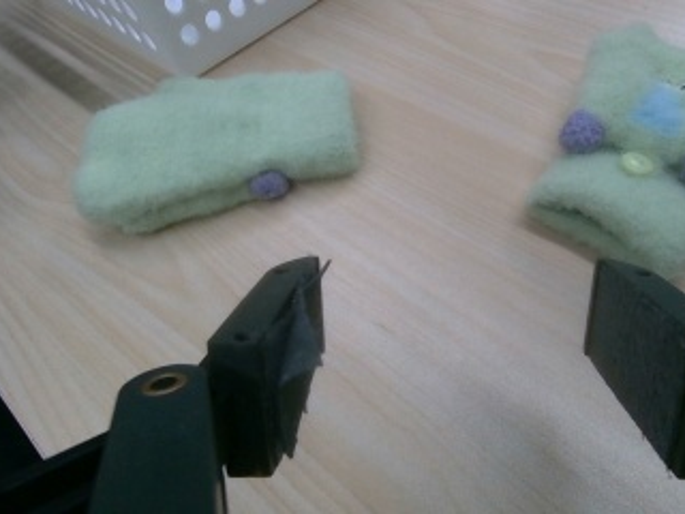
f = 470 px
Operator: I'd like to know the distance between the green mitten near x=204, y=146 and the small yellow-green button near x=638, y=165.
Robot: The distance separating the green mitten near x=204, y=146 and the small yellow-green button near x=638, y=165 is roughly 15.9 centimetres.
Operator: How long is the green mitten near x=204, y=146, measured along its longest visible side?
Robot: Measured along its longest side, the green mitten near x=204, y=146 is about 11.1 centimetres.
